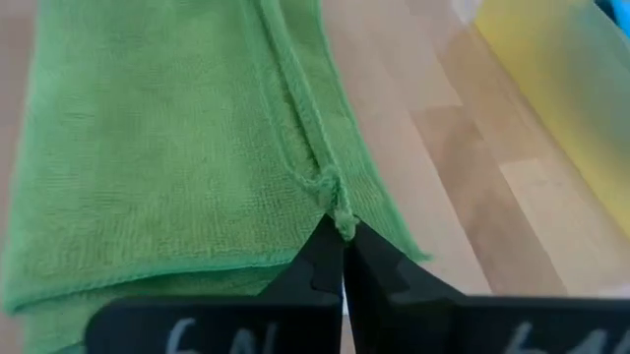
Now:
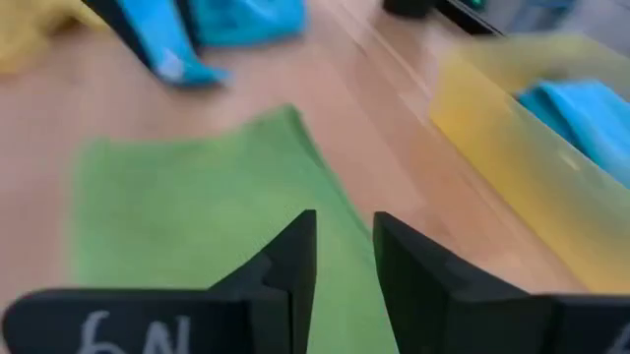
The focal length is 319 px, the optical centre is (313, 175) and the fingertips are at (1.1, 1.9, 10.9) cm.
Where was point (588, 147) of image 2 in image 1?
out of view
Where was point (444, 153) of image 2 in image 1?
[484, 61]
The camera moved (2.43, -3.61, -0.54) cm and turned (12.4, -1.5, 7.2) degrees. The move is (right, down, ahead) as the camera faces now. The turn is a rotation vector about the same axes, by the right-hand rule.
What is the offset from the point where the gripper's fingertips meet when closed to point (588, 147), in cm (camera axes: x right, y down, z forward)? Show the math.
In image 1: out of view, so can't triangulate
Depth ≈ 24.8 cm
Right of the camera ≈ 21.7 cm
Down from the camera ≈ -2.2 cm
Offset = (right, down, depth) − fingertips = (21.7, -2.2, 24.8) − (1.1, 1.9, 10.9) = (20.6, -4.1, 13.9) cm
Would closing now pinch that exact spot? no
